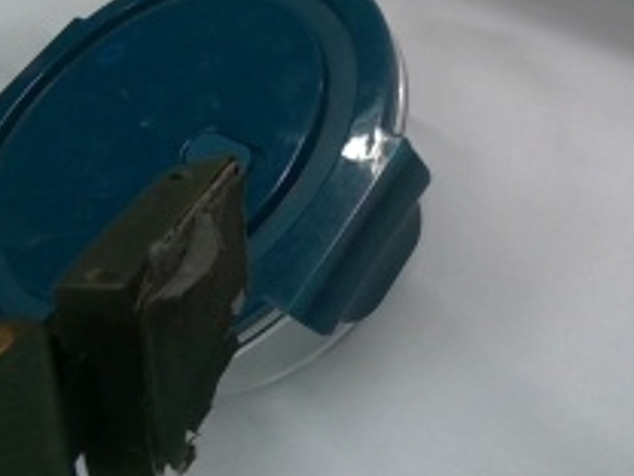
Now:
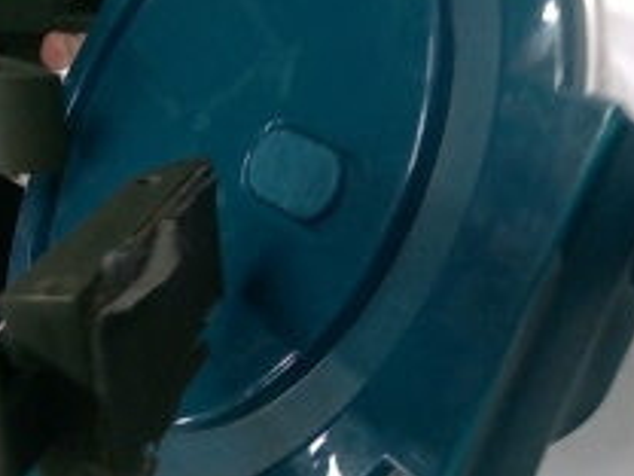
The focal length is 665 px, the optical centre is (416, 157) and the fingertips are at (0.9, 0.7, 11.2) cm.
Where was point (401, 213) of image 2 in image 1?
[288, 179]
